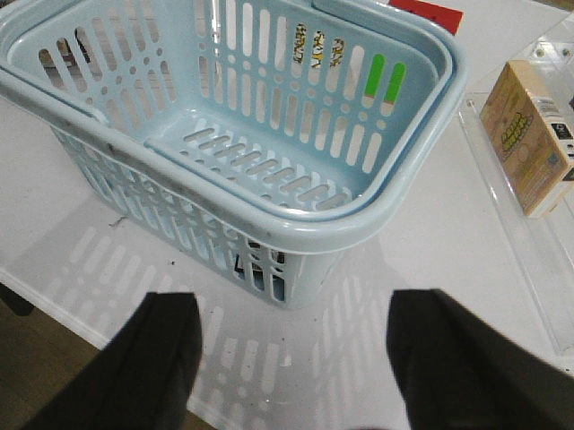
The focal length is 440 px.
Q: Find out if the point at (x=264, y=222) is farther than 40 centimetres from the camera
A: No.
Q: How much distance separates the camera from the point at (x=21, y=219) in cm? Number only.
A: 43.9
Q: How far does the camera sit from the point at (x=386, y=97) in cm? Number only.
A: 39.5
